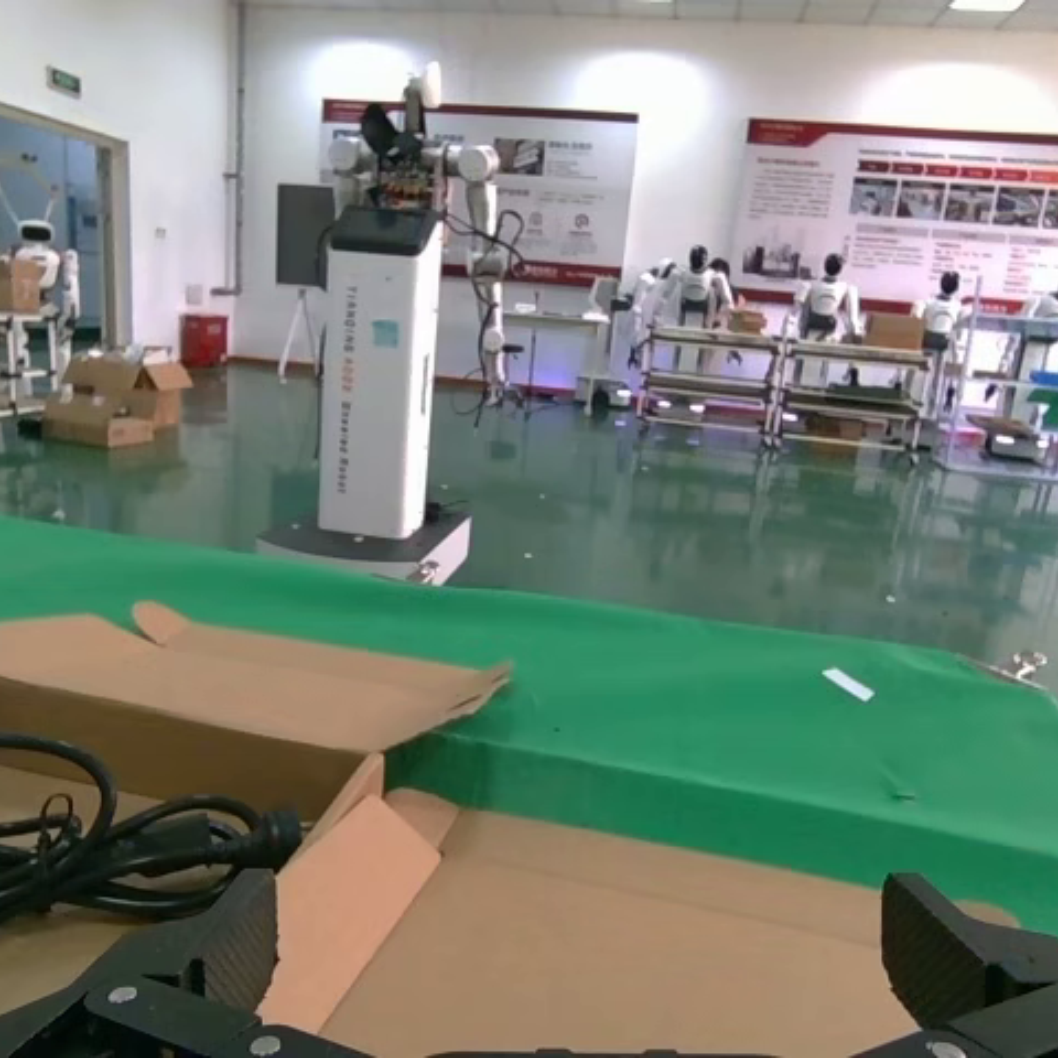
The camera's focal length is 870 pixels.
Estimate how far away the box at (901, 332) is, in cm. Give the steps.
Real size ≈ 33.3 cm
Edge pixels: (869, 328), (922, 335)
Size in the image = sqrt((922 - 869)^2 + (335 - 328)^2) = 53 px
Depth = focal length * real size / size in the image = 870 * 33.3 / 53 = 546.6 cm
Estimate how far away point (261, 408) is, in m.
5.76
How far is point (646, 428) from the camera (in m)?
6.05
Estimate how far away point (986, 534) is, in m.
4.19
